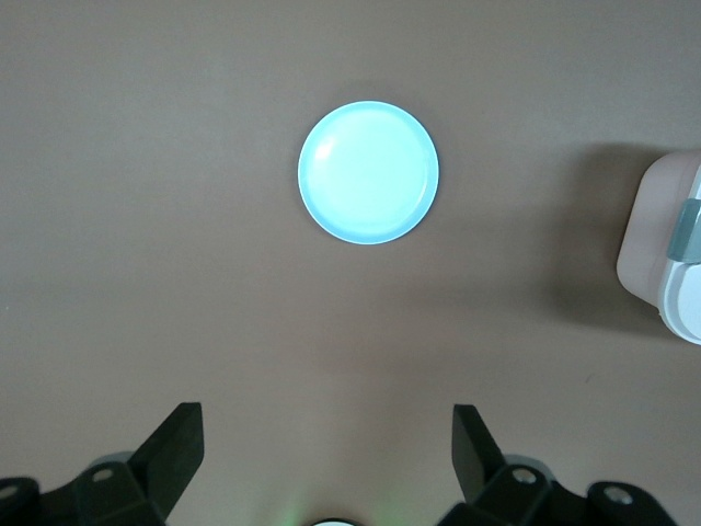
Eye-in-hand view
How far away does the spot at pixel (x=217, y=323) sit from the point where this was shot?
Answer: 62.9 centimetres
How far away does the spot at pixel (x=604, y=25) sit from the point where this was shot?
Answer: 52.8 centimetres
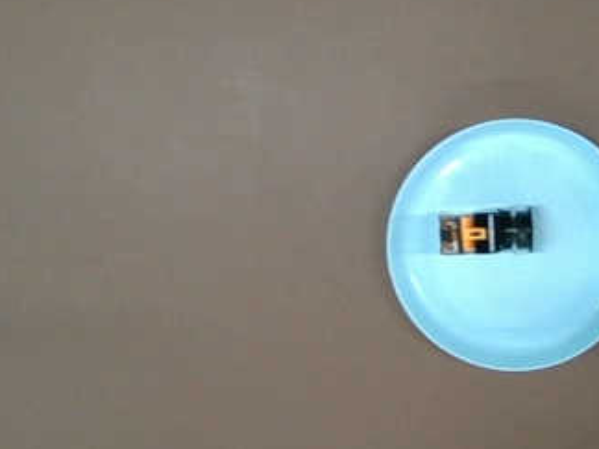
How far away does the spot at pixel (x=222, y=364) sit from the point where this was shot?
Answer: 59.7 centimetres
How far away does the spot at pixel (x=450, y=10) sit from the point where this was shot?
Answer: 51.7 centimetres
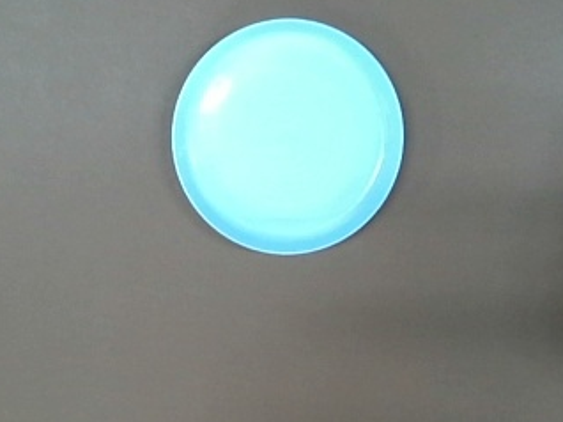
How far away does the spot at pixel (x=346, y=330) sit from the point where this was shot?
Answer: 59.3 centimetres
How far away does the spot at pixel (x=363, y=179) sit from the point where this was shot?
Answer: 56.8 centimetres
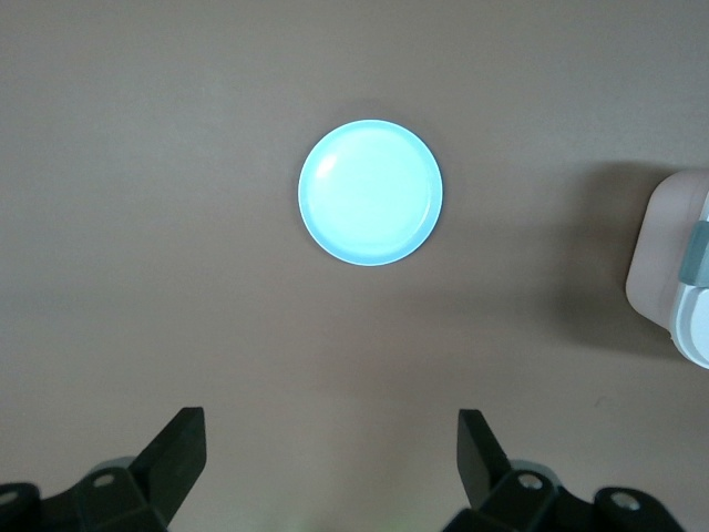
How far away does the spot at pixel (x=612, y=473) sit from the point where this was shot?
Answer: 64.5 centimetres
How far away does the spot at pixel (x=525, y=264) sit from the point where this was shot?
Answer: 58.2 centimetres
